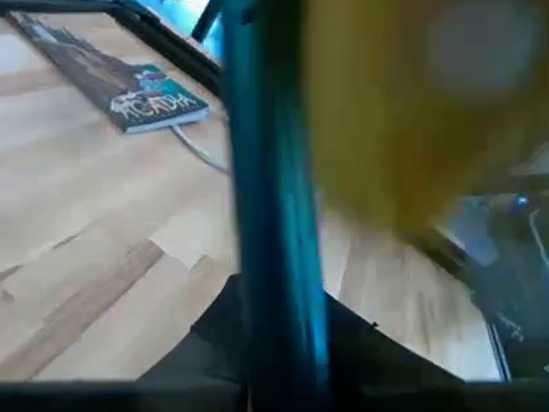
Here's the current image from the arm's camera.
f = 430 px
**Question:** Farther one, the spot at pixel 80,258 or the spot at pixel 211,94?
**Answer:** the spot at pixel 211,94

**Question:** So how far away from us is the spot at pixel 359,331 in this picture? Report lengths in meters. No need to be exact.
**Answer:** about 0.08 meters

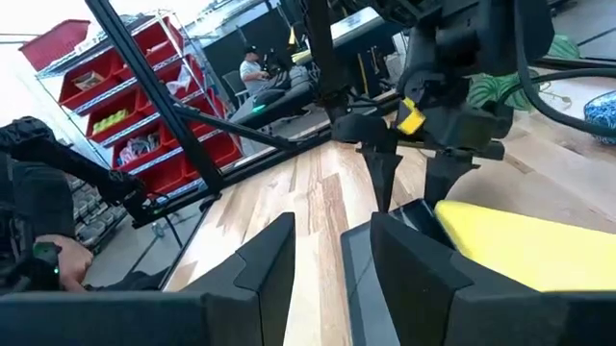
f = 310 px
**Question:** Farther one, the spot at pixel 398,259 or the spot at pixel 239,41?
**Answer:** the spot at pixel 239,41

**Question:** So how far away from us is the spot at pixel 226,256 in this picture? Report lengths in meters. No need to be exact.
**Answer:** about 0.50 meters

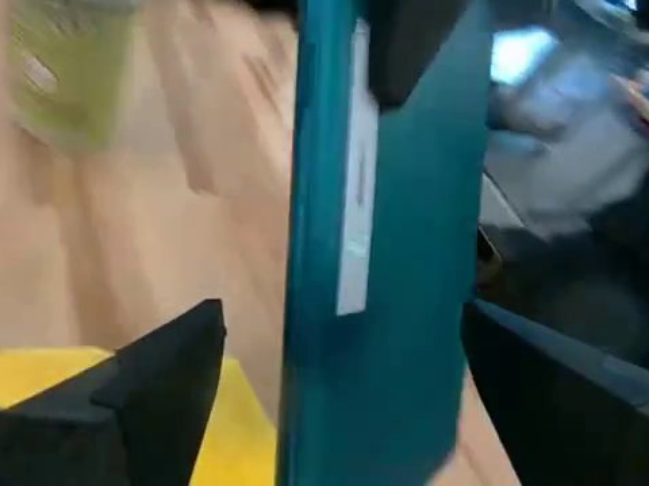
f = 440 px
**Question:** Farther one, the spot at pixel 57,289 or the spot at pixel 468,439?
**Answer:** the spot at pixel 468,439

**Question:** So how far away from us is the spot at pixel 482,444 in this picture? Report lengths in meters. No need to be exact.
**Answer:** about 0.31 meters

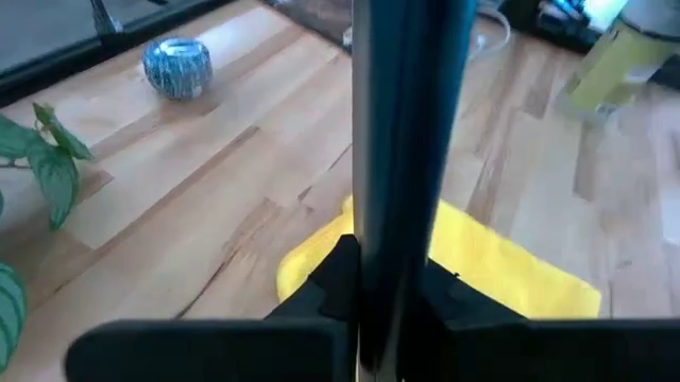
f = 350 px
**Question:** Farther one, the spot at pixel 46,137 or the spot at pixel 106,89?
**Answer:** the spot at pixel 106,89

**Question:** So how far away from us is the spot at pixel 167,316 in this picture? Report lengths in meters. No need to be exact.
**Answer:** about 0.23 meters

